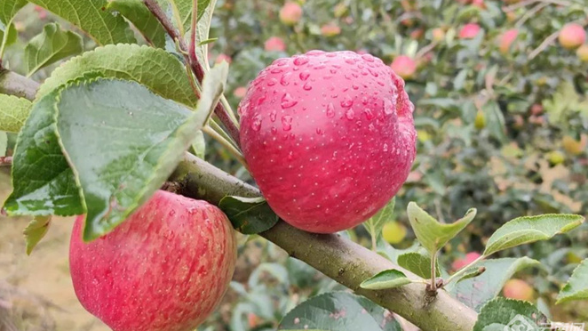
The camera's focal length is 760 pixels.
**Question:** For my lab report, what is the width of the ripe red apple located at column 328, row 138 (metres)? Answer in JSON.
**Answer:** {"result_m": 0.082}

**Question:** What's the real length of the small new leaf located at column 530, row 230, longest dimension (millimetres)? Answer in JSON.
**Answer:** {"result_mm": 47}

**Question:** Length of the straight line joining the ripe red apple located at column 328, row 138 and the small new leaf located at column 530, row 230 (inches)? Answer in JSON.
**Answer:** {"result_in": 4.0}

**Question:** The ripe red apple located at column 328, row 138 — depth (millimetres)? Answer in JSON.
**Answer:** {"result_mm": 347}

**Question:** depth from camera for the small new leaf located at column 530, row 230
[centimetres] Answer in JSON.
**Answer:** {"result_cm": 34.2}

